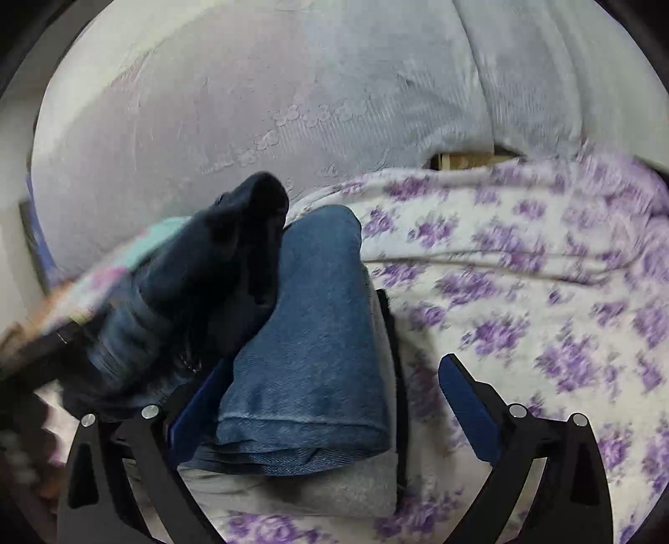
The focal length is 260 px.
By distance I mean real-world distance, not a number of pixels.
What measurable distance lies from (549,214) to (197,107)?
659 millimetres

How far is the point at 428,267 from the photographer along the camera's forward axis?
289mm

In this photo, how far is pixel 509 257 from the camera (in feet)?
0.803

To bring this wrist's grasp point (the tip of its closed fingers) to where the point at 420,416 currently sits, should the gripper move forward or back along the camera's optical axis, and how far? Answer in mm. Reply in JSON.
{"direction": "forward", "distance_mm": 29}

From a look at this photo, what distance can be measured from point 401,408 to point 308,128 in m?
0.425

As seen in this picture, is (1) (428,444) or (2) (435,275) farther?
(2) (435,275)

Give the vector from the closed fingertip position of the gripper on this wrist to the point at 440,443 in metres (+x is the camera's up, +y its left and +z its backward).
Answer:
(-0.068, -0.068, -0.006)

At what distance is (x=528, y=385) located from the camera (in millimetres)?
145

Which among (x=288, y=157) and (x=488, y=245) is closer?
(x=488, y=245)

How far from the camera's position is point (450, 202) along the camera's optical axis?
12.26 inches

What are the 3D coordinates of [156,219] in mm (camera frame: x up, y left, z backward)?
(164, 459, -526)

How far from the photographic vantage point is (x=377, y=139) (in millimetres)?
359

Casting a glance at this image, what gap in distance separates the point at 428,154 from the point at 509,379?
346 millimetres

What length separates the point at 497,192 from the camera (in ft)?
0.998

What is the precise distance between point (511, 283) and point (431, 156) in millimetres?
243

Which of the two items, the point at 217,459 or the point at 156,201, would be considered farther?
the point at 156,201

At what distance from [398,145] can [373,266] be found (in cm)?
20.6

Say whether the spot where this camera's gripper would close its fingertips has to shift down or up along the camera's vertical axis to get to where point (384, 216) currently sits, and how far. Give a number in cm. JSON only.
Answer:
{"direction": "up", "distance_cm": 12.6}

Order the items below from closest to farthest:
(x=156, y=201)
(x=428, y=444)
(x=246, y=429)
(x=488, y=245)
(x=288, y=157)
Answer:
(x=246, y=429) → (x=428, y=444) → (x=488, y=245) → (x=288, y=157) → (x=156, y=201)

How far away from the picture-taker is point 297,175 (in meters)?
0.433

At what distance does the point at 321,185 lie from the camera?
1.407ft

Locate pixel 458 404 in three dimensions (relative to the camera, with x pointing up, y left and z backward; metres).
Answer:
(-0.048, -0.049, -0.086)

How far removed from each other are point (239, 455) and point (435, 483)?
0.390 ft

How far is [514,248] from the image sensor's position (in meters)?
0.246

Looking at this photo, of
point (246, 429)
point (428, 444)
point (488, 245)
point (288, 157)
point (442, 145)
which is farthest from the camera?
point (288, 157)

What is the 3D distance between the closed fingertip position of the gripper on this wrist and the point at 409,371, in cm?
9.5

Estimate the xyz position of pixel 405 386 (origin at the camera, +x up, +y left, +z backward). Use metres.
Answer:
(-0.079, -0.054, -0.184)
